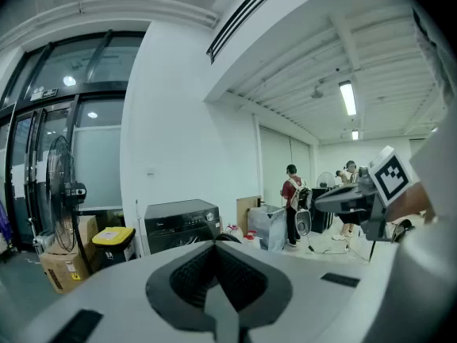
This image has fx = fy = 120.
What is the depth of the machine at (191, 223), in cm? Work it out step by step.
Actual size: about 57.0 cm
Edge pixels: (145, 230), (219, 220)
Size in pixels = sqrt((219 - 145)^2 + (230 - 220)^2) = 75 px
Depth = focal length * actual size / size in pixels = 120 * 57.0 / 75 = 91.2 cm
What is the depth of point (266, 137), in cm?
267.4
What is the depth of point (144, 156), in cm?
137.1
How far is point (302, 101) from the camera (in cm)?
188.5
